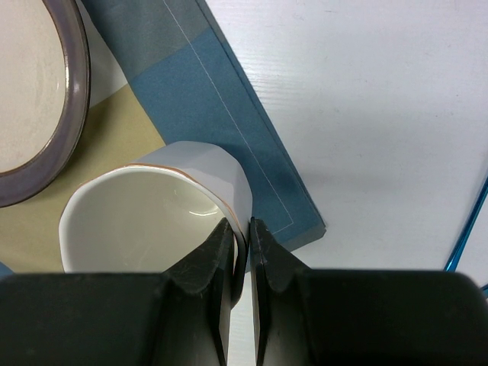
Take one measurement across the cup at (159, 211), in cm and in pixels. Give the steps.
Actual size ≈ 7.5 cm
Edge pixels: (71, 196), (249, 227)
Size in the image = √((249 - 71)² + (227 - 196)²) = 181 px
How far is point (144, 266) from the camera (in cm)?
16.6
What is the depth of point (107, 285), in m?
0.033
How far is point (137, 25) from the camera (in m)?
0.226
